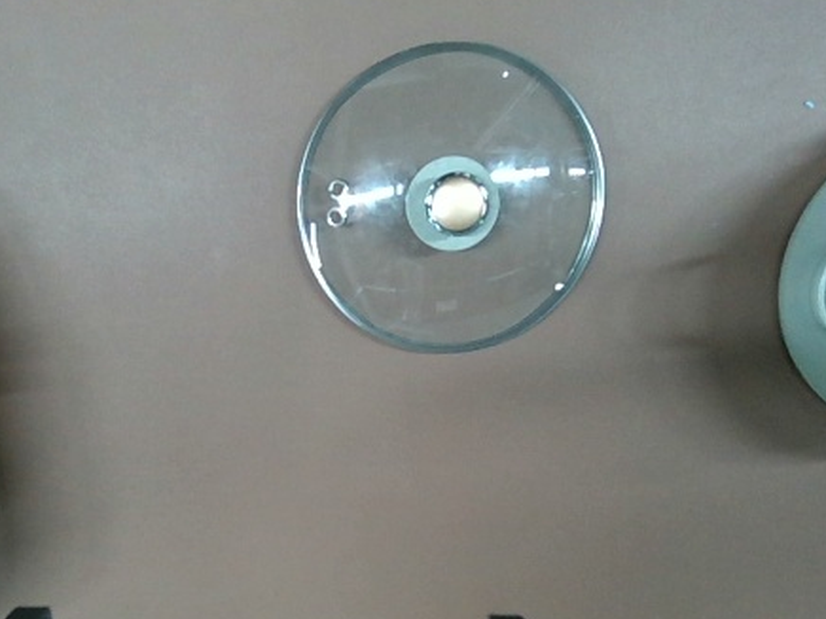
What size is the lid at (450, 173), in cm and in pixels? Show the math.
Physical size: about 23.9 cm
Edges: (450, 44), (450, 351)
Size in pixels = 351 - 44 = 307 px
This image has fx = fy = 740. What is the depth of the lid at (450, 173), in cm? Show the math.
Distance = focal length * physical size / size in pixels = 740 * 23.9 / 307 = 57.6 cm
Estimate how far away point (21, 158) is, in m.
0.589
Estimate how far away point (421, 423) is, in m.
0.626
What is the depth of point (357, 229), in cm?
59.3
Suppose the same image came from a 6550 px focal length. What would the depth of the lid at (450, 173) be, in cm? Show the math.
Distance = focal length * physical size / size in pixels = 6550 * 23.9 / 307 = 509.9 cm
